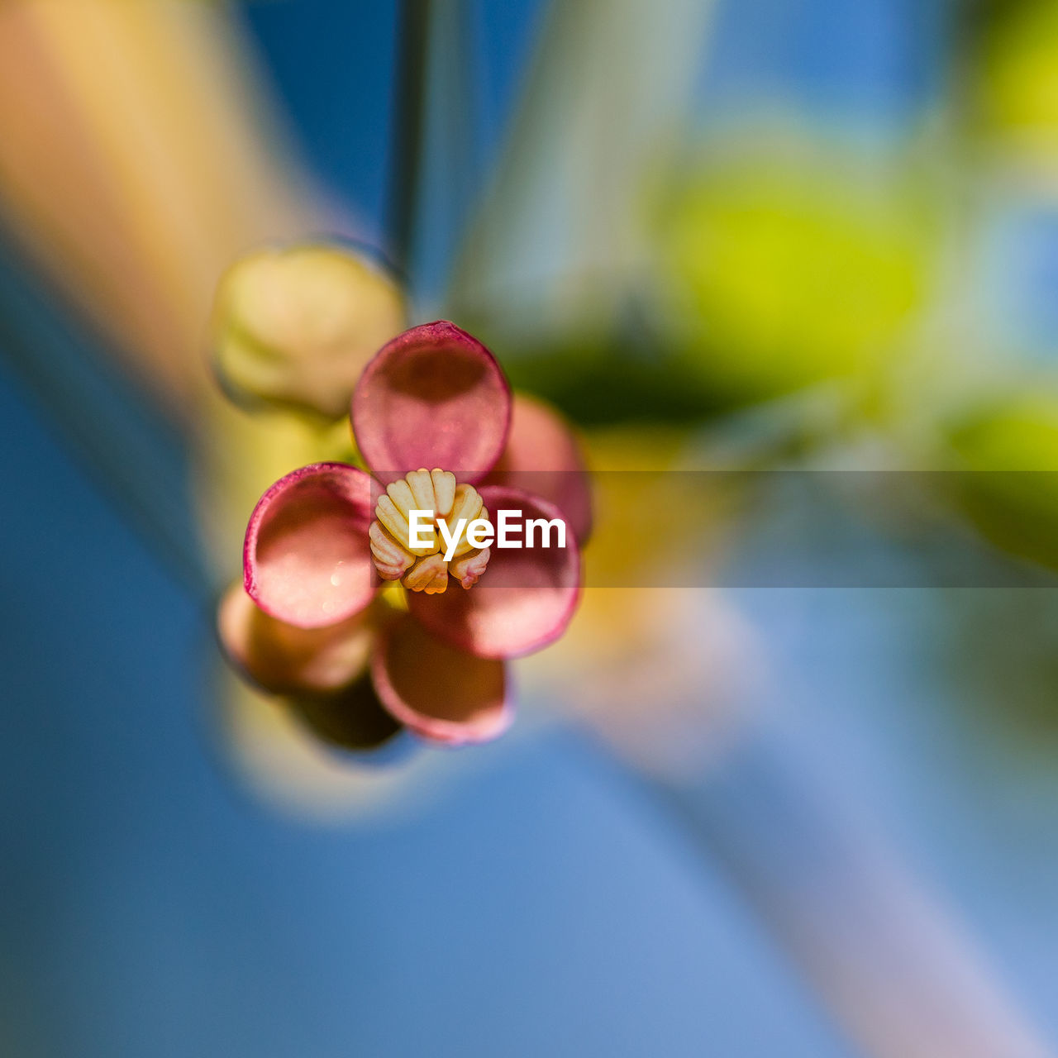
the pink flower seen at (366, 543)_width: 0.012 m.
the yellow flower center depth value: 0.050 m.
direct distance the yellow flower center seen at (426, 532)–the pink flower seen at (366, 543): 0.003 m.
